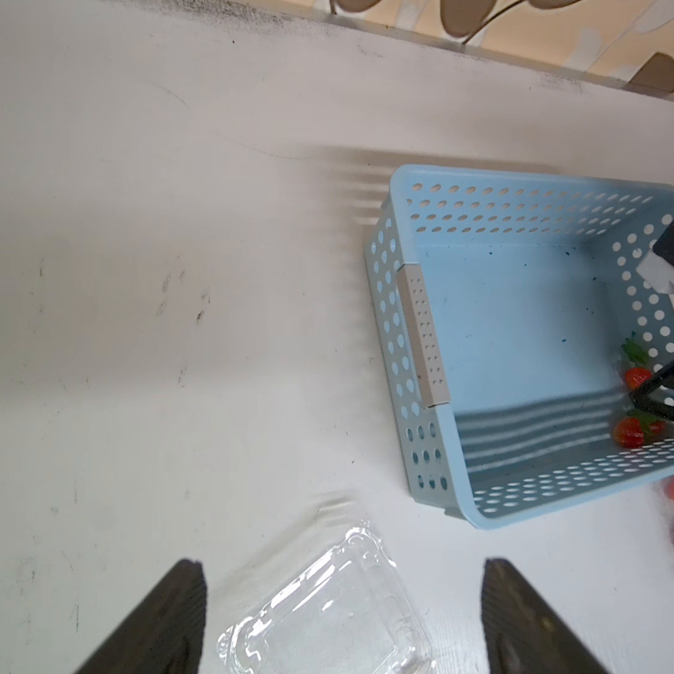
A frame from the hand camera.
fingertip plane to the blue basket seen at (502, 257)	0.310 m.
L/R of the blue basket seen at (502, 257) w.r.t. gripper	Right.
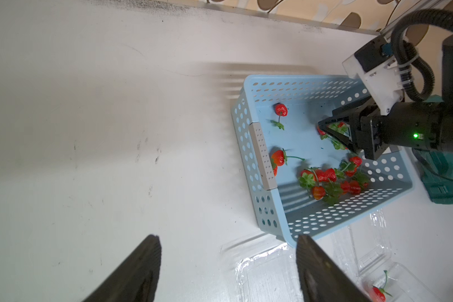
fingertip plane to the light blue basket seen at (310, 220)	0.130 m.
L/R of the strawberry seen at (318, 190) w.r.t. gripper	Right.
